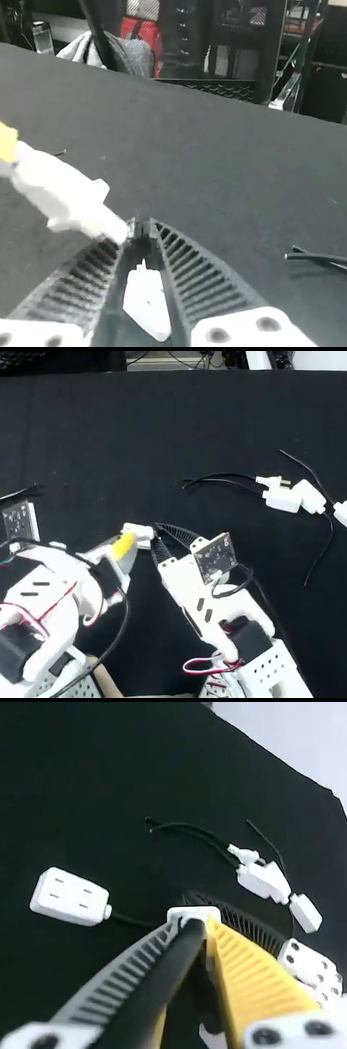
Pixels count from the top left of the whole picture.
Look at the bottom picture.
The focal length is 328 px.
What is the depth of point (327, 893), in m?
0.551
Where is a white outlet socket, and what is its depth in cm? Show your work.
Pixel: (68, 898)
Endpoints: (36, 886), (109, 913)
Size in pixels = √((109 - 36)² + (913 - 886)²) = 78 px
Physical size ≈ 5.7 cm
Distance = focal length · physical size / size in pixels = 328 · 5.7 / 78 = 24.0 cm
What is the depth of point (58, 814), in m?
0.282
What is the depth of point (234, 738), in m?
0.529
